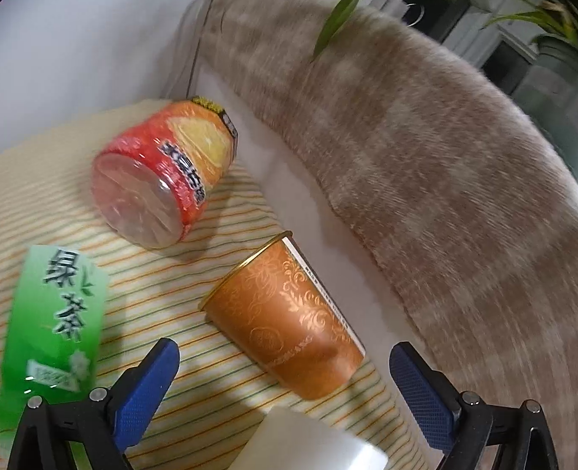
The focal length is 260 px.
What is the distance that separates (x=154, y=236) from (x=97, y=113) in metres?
0.239

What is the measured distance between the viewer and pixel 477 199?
0.091 meters

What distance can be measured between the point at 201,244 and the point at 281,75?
0.468 ft

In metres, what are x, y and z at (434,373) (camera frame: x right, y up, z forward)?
(0.053, -0.048, 0.073)

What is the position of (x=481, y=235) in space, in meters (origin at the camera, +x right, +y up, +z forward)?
(0.085, 0.002, 0.092)

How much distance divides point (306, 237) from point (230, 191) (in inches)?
3.39

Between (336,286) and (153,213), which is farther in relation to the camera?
(336,286)

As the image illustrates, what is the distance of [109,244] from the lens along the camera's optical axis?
0.164 metres

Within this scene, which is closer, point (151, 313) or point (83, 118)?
point (151, 313)

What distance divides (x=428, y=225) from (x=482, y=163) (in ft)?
0.138

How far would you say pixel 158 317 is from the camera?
0.148 metres

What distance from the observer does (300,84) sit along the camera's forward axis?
15.7cm

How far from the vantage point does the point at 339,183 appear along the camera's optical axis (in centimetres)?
15.6

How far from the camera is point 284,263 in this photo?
133mm

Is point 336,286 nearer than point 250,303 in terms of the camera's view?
No

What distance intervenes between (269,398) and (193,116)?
0.651ft

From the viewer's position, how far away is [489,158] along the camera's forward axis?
0.082 m

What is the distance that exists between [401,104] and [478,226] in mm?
68

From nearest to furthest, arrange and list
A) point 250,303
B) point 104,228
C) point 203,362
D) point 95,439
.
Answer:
point 95,439, point 250,303, point 203,362, point 104,228

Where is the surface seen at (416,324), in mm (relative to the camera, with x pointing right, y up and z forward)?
(74, -49, 130)

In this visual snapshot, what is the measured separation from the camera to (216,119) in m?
0.181

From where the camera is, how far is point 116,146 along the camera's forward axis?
0.122 m

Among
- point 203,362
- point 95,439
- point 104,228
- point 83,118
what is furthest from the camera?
point 83,118
